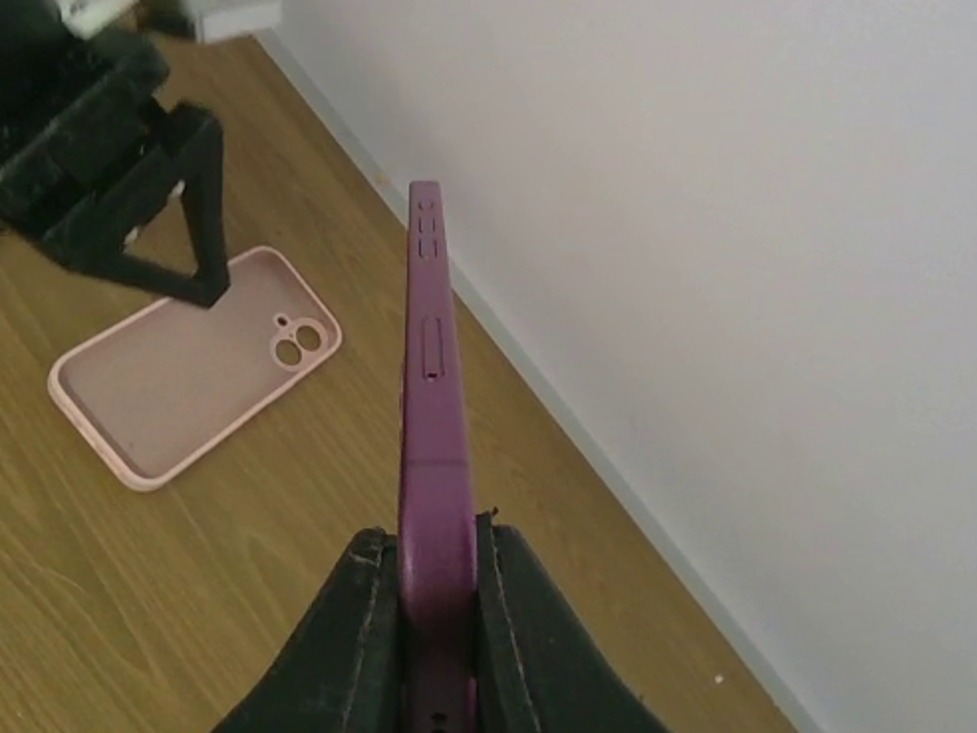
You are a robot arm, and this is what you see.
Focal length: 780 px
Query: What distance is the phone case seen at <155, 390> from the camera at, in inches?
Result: Close to 15.1 in.
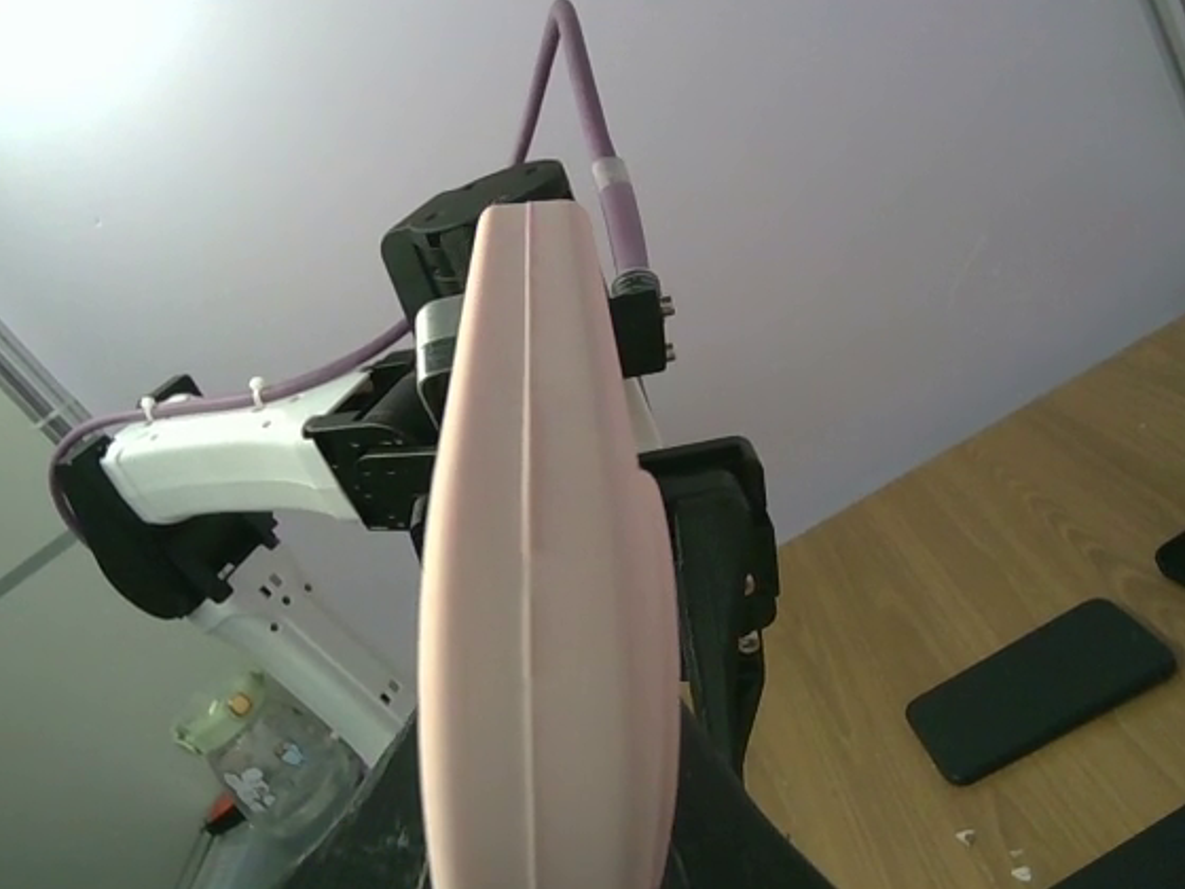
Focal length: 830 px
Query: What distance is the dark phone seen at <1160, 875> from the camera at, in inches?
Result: Close to 15.3 in.
